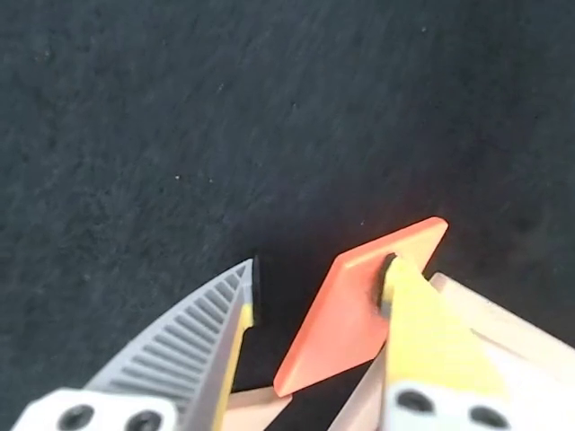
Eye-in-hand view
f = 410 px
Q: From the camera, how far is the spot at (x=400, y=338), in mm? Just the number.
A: 91
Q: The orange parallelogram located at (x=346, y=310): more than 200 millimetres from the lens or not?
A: No.
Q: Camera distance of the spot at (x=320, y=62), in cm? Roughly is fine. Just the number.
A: 11
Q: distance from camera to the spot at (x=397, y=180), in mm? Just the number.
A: 117
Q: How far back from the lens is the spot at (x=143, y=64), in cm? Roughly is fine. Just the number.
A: 10
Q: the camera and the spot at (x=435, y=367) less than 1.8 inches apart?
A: No.
